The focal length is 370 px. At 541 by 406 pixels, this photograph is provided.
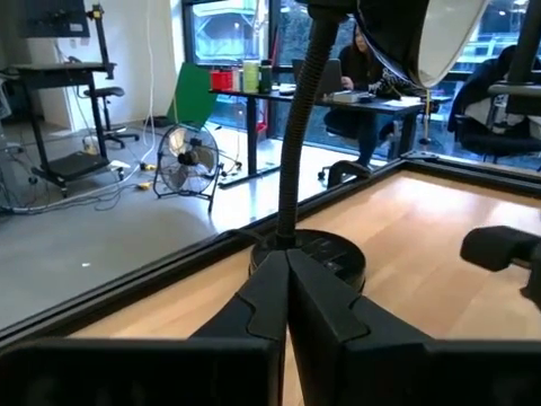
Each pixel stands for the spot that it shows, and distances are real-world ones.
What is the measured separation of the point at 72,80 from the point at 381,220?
289.4 centimetres

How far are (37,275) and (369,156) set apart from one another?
2.241 m

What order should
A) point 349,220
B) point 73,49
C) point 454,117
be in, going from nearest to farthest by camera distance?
point 349,220, point 454,117, point 73,49

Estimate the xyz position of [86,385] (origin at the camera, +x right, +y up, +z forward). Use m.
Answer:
(-0.018, -0.018, 0.034)

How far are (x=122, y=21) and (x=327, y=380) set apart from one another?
197.16 inches

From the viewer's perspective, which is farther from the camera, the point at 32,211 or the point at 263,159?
the point at 263,159

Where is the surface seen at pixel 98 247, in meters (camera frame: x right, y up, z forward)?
(-1.015, -0.263, 2.094)

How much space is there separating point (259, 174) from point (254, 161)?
0.127 metres

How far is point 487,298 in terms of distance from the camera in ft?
1.256

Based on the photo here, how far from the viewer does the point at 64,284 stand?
1742 millimetres

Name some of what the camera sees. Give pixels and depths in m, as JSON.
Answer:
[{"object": "black desk lamp", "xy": [291, 169], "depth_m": 0.375}]

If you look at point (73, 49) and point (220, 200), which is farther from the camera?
point (73, 49)

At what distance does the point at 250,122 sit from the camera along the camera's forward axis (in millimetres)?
3010

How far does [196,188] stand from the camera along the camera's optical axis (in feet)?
9.125

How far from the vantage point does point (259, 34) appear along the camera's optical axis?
426.2 centimetres

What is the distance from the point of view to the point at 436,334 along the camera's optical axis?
331 millimetres

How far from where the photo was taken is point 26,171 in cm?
301.2

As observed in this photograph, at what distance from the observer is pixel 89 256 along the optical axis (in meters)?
1.997
